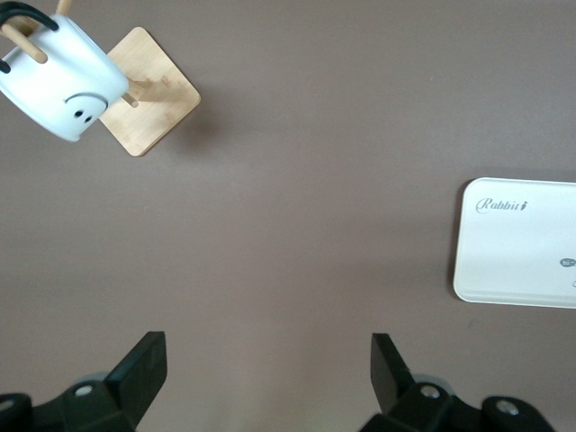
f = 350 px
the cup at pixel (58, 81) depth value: 0.312 metres
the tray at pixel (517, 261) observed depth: 0.615 metres
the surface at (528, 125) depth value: 0.593 metres
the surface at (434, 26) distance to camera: 0.579 metres
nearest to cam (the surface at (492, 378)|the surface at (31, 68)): the surface at (31, 68)
